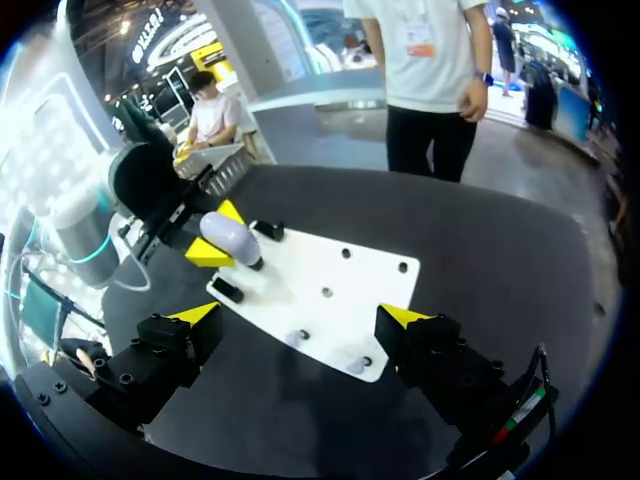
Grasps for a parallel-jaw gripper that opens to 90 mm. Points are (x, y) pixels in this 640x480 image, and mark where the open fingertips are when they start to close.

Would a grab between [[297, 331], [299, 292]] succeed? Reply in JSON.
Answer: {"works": false, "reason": "finger_hits_object"}

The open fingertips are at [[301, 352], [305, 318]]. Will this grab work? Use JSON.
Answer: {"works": true}

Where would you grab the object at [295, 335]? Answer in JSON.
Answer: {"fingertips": [[301, 314], [301, 356]]}

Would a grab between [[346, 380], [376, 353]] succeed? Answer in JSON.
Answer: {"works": true}

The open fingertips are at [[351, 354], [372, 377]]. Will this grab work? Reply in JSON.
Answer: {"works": true}

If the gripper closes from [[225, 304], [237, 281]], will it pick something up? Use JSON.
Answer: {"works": true}

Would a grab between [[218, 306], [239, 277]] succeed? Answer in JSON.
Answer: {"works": true}

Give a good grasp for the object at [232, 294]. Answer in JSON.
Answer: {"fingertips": [[224, 304], [238, 282]]}

